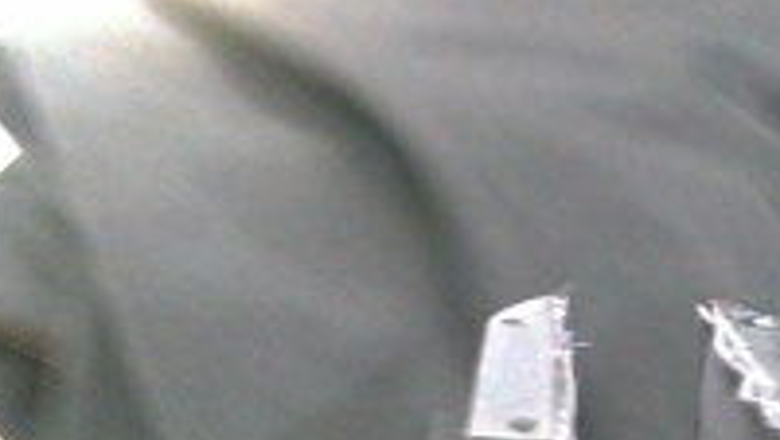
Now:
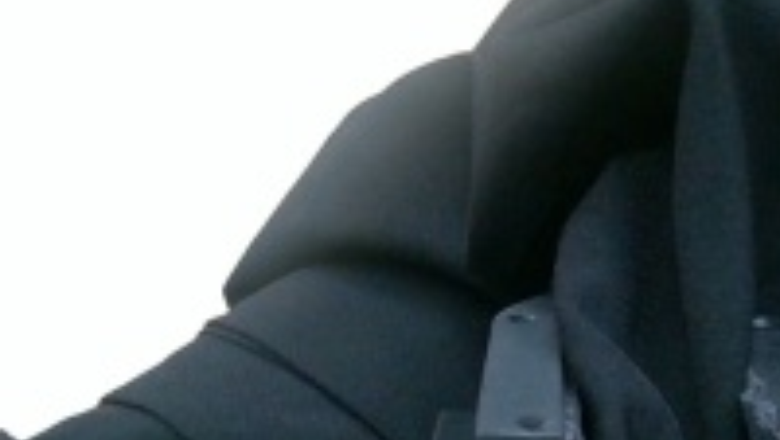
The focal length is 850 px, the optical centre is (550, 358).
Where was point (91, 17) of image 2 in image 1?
out of view
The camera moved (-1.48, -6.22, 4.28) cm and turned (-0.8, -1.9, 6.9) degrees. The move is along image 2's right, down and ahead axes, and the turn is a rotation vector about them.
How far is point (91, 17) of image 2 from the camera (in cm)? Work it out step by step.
Same point in image 1: out of view, so can't triangulate
Depth: about 23.5 cm
